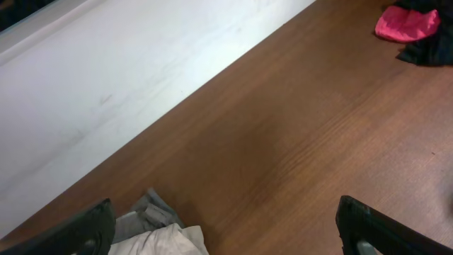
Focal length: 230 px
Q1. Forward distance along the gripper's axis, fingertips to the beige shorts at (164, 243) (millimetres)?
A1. That'd be 245 millimetres.

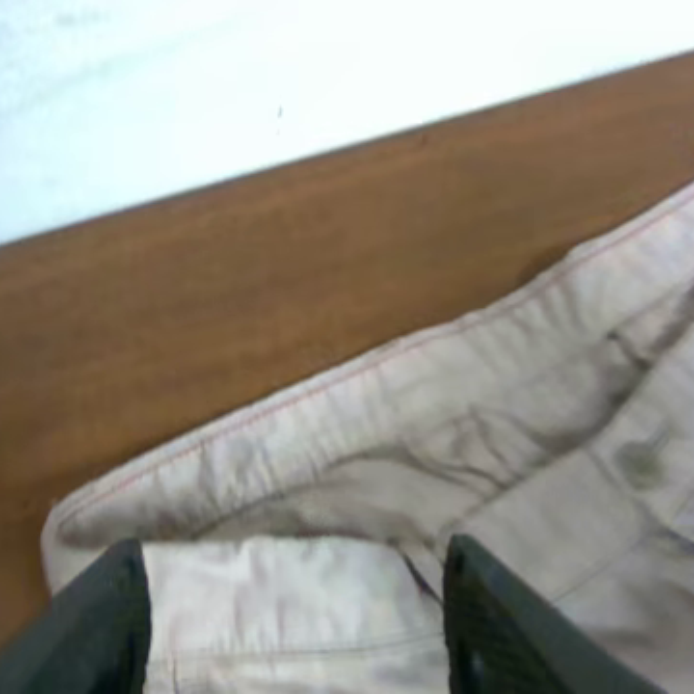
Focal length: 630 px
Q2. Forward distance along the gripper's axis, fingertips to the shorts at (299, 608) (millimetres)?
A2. That'd be 99 millimetres.

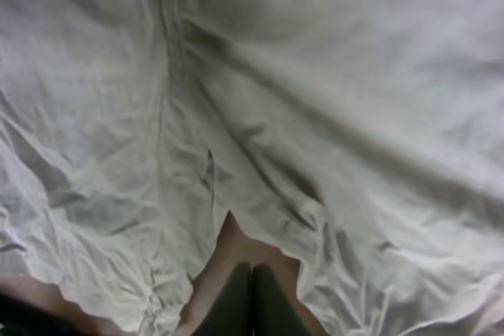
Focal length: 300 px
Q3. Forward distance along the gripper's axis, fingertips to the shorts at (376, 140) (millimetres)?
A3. That'd be 95 millimetres.

